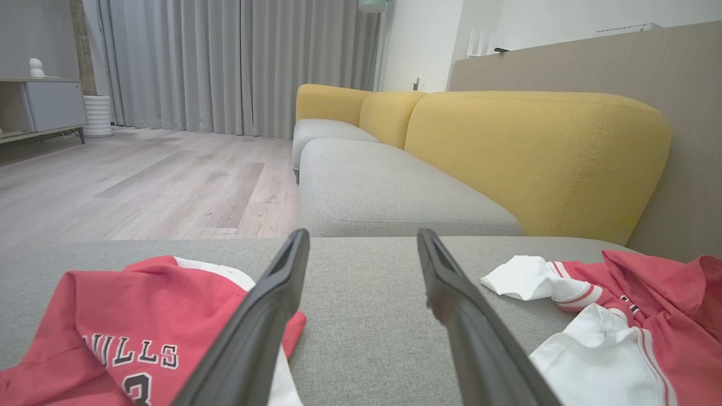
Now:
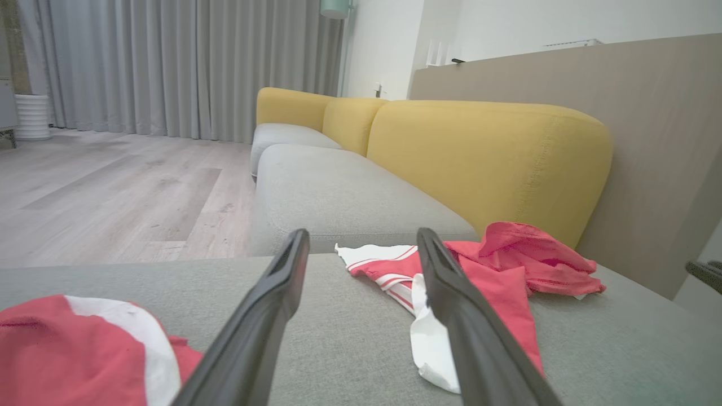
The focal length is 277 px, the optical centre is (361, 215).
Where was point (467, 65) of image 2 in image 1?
[512, 54]
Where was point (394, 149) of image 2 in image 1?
[433, 141]
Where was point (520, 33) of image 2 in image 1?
[569, 19]
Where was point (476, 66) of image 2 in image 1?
[521, 55]
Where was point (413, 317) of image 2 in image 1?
hidden
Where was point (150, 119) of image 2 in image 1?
[198, 116]
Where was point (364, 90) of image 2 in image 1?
[401, 83]
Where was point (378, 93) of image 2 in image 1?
[415, 86]
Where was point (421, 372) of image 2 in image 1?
hidden
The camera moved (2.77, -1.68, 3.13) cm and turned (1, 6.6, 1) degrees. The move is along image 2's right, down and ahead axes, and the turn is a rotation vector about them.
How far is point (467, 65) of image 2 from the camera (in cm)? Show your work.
Same point in image 1: (512, 54)
Lens distortion: small
Without the rotation = (512, 54) rotated by (-1, -6.6, -1) degrees = (469, 66)
Shift in x = 469 - 467 = 2 px, too small to triangulate
Depth ≈ 132.7 cm
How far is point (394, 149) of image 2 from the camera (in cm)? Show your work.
Same point in image 1: (433, 141)
Lens distortion: small
Without the rotation = (433, 141) rotated by (-1, -6.6, -1) degrees = (398, 147)
Shift in x = 398 - 394 = 4 px, too small to triangulate
Depth ≈ 131.8 cm
